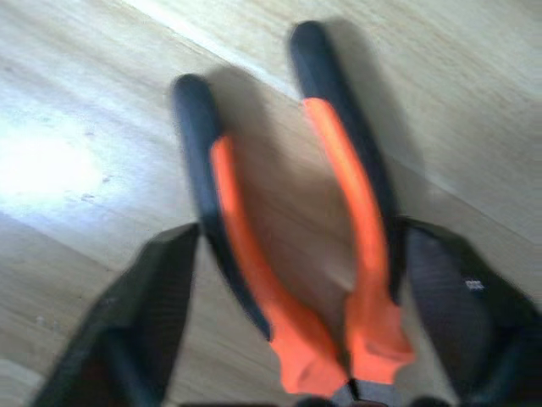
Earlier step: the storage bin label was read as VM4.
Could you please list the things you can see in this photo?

A pair of pliers with orange and black handles lies on a wooden surface, with dark gripper fingers at either side.

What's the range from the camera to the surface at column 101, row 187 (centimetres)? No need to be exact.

11

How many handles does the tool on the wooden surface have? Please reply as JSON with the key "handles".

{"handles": 2}

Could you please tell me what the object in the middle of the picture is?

A pair of pliers

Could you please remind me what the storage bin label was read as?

The storage bin label was read as VM4.

